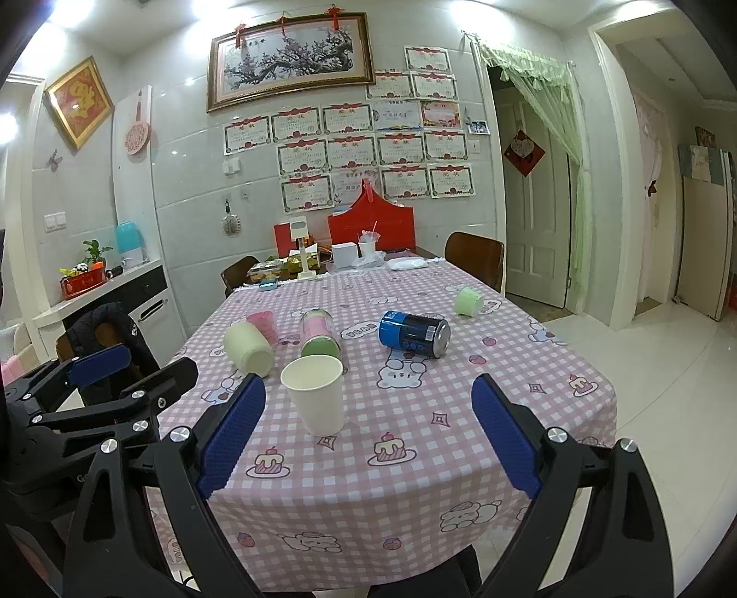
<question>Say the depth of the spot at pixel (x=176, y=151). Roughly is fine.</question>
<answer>Its depth is about 48 inches.</answer>
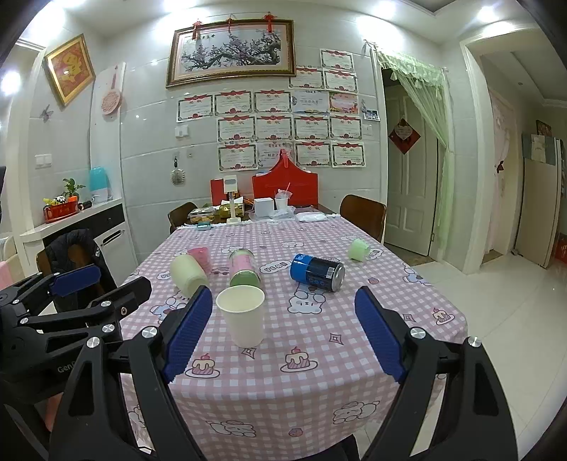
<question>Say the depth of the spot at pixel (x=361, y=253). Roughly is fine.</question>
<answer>Its depth is about 22 inches.</answer>
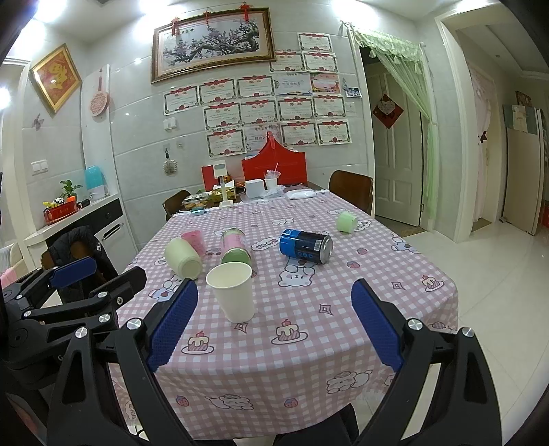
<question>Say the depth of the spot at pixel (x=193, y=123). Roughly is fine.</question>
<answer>Its depth is about 53 inches.</answer>
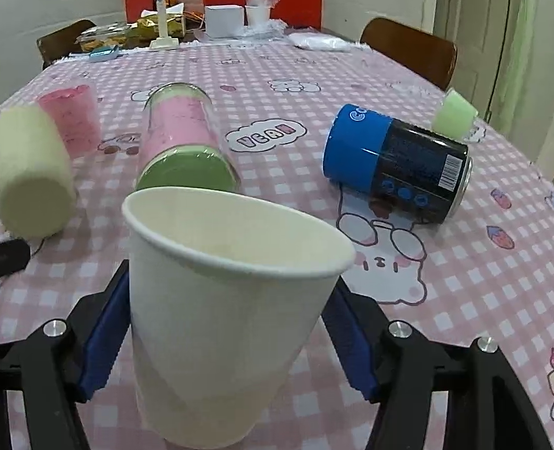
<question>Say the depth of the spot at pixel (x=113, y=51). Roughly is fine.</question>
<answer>Its depth is about 23 inches.</answer>
